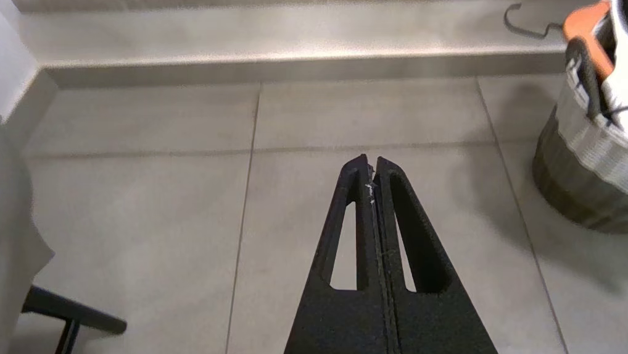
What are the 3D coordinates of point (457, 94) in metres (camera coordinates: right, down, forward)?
(0.370, -0.212, 1.015)

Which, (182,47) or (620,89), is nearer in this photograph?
(620,89)

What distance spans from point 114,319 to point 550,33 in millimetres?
1142

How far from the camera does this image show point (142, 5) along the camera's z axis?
907 millimetres

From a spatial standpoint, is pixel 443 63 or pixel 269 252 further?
pixel 443 63

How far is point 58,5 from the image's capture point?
2.981 ft

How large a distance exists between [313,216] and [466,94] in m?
0.52

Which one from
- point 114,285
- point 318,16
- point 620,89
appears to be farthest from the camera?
point 318,16

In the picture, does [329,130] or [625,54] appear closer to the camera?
[625,54]

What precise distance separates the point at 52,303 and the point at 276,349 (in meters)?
0.34

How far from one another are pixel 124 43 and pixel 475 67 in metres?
0.89

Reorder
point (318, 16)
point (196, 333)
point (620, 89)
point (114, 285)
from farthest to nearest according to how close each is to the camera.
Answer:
point (318, 16)
point (114, 285)
point (196, 333)
point (620, 89)

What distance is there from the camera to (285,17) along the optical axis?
95.7 centimetres

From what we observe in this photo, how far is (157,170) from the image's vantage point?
94.0cm

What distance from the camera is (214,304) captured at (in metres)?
0.75

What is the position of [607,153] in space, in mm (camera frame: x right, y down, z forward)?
(432, -35, 562)

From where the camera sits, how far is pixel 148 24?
97.9 centimetres

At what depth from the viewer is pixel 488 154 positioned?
902 millimetres

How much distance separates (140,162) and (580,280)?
37.89 inches

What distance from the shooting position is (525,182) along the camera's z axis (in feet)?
2.80

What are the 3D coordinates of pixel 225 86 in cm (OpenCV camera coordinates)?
(-23.3, -24.2, 109.2)

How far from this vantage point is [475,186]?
0.86 metres

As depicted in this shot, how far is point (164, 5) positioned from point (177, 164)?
0.35 meters
